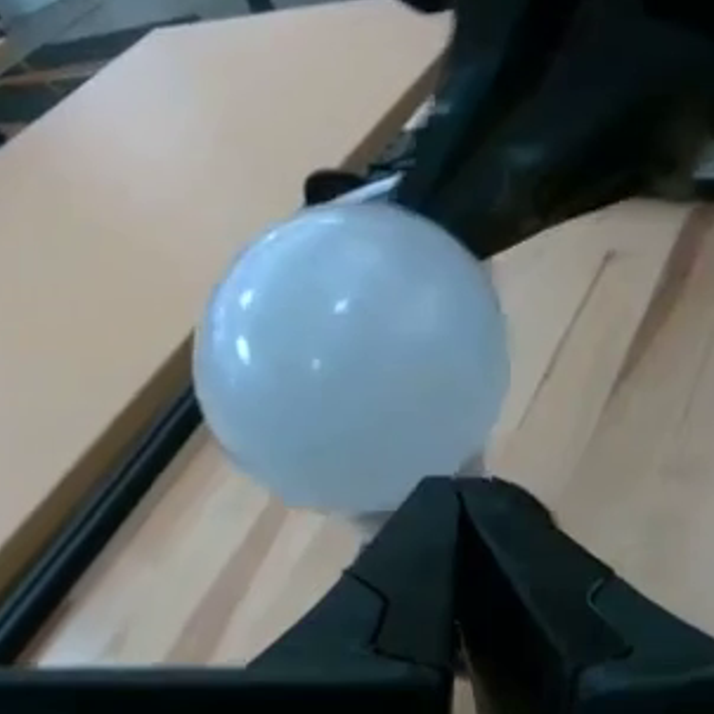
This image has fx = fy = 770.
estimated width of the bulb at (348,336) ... 5.3 centimeters.
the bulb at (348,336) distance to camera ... 12.0 centimeters.
